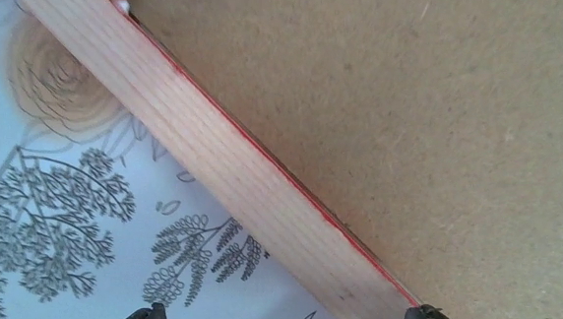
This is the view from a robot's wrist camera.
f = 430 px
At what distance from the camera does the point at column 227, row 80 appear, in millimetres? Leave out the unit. 114
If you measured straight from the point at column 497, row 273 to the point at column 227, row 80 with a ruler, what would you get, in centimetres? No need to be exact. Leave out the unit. 9
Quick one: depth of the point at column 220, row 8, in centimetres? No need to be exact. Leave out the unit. 11
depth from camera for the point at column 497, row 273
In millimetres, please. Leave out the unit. 114
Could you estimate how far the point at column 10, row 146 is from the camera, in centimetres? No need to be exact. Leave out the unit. 13
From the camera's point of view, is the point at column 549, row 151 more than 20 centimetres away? Nope
